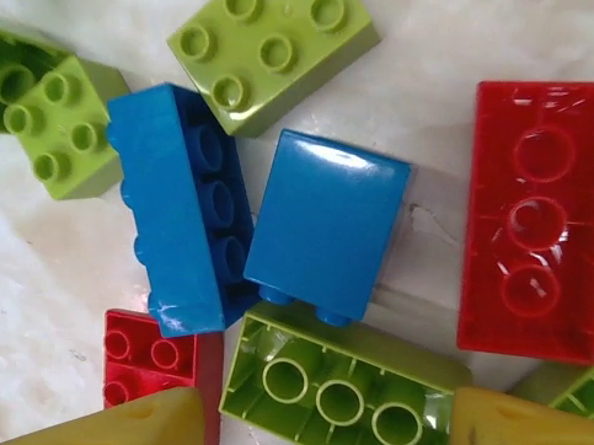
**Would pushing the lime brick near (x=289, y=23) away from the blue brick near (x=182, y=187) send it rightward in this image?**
yes

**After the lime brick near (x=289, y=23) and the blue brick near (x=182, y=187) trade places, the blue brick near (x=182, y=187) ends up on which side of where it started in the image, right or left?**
right

